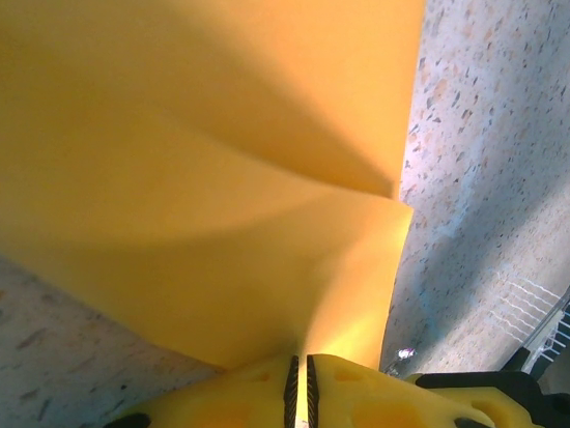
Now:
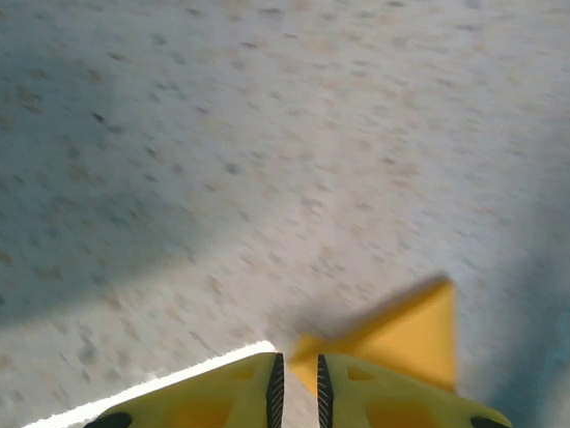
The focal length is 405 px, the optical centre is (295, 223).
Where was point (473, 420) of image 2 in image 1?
on the gripper
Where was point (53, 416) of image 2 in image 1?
out of view
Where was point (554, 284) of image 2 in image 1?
out of view
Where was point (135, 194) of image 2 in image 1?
out of view
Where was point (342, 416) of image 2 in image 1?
on the gripper
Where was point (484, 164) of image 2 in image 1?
out of view
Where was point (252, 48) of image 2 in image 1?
out of view
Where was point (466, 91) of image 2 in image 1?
out of view
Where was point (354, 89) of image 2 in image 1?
out of view
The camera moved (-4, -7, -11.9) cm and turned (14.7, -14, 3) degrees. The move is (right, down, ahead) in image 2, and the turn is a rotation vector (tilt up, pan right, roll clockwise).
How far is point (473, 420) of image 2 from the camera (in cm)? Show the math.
Same point in image 1: it moves with the camera, so can't triangulate
Depth ≈ 6.1 cm
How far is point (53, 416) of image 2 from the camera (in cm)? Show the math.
Same point in image 1: out of view, so can't triangulate
Depth ≈ 10.5 cm
